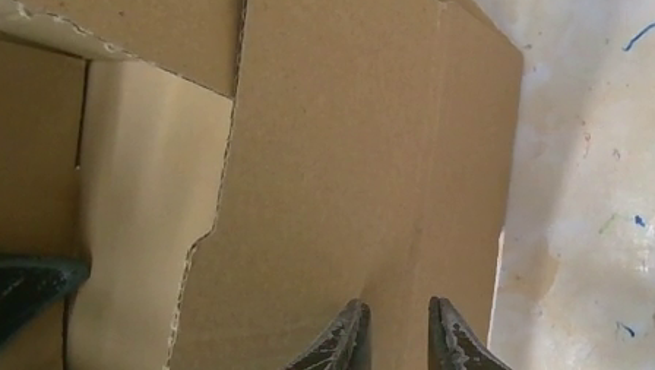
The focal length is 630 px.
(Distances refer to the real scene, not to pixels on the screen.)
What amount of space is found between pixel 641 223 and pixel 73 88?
279mm

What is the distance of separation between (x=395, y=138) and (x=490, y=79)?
0.05 metres

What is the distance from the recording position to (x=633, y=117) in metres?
0.19

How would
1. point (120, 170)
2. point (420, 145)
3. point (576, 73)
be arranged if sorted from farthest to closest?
point (120, 170)
point (576, 73)
point (420, 145)

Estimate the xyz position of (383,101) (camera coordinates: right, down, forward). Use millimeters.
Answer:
(15, -21, 160)

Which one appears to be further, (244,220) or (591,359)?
(591,359)

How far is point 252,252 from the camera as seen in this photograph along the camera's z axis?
138mm

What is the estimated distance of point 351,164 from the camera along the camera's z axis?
155 millimetres

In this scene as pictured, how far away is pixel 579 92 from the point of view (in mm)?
198

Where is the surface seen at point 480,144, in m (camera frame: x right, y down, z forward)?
(0.048, -0.013, 0.193)

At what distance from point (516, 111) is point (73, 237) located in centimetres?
25.1

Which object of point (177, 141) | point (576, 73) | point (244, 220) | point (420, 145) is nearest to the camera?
point (244, 220)

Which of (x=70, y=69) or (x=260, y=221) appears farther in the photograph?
(x=70, y=69)

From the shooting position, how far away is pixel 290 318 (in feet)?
0.48

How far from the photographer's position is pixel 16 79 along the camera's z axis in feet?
1.06

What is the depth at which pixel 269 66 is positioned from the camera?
0.447 ft

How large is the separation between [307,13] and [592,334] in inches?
5.16

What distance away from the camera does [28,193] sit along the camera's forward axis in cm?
33.8

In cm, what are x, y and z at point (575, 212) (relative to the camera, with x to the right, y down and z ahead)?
(8.0, 0.9, 19.6)

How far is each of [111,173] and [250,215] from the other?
0.22 metres

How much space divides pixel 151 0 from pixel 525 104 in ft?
0.43

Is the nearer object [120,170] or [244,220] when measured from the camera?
[244,220]

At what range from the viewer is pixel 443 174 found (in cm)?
18.0
